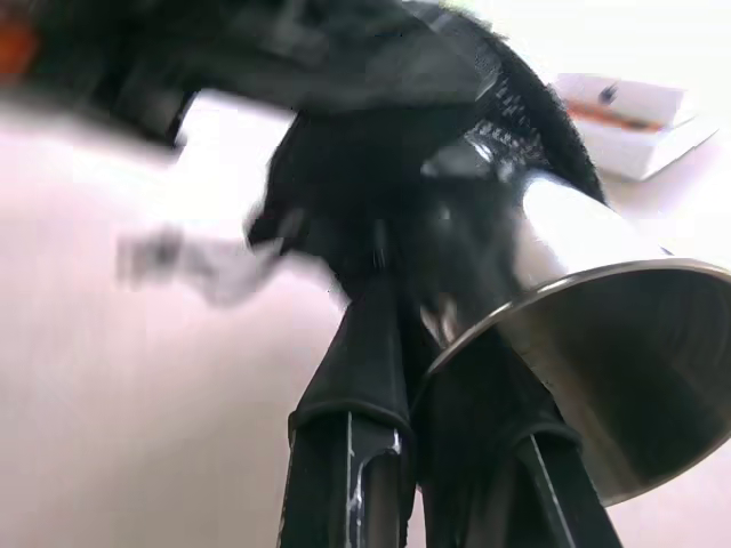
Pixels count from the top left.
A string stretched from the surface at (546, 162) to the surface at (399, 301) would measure 53 millimeters.
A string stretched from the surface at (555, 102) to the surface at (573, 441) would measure 74 millimeters.
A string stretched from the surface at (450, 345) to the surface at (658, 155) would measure 294 millimeters.
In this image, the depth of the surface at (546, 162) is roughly 100 millimeters.
